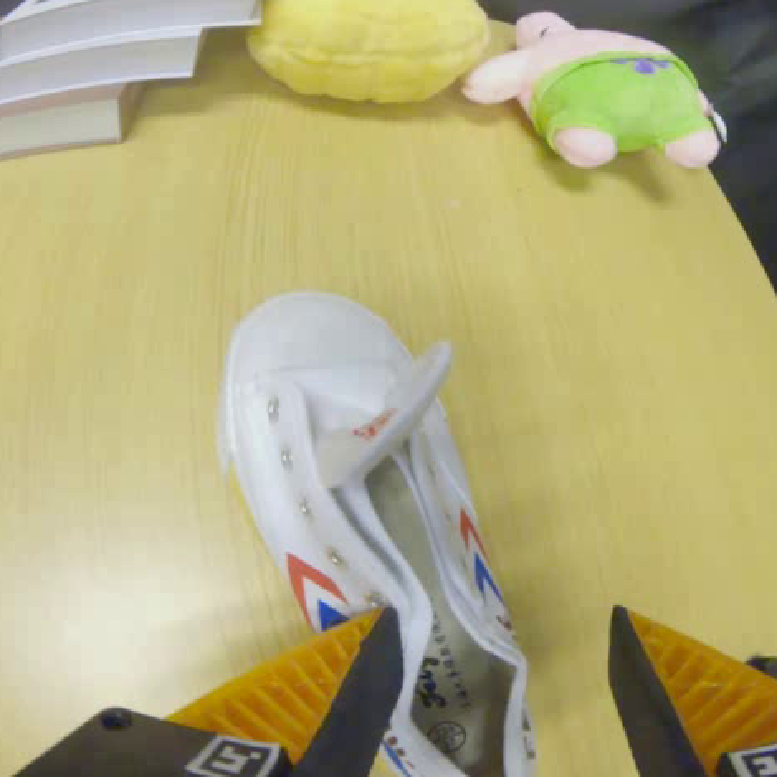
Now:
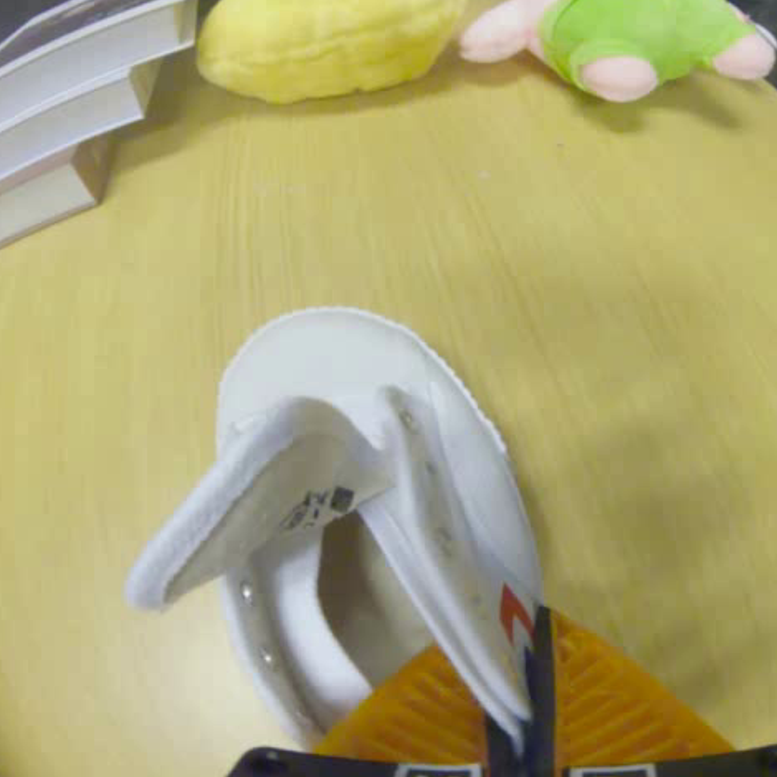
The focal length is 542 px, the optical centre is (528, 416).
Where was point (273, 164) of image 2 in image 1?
[285, 150]
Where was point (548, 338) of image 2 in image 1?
[478, 348]
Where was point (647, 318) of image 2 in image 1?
[554, 346]
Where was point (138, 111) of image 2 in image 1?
[189, 69]
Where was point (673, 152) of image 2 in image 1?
[607, 214]
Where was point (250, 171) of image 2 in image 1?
[264, 150]
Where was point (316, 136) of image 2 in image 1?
[326, 133]
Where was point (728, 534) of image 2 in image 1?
[587, 519]
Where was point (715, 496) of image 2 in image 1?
[581, 488]
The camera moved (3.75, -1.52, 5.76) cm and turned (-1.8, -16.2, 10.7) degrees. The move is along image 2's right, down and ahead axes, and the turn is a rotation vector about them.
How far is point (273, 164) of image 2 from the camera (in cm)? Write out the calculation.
Same point in image 1: (285, 150)
Lens distortion: too large to triangulate
Estimated depth ≈ 24.1 cm
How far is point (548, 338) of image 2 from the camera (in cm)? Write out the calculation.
Same point in image 1: (478, 348)
Lens distortion: too large to triangulate
Estimated depth ≈ 22.4 cm
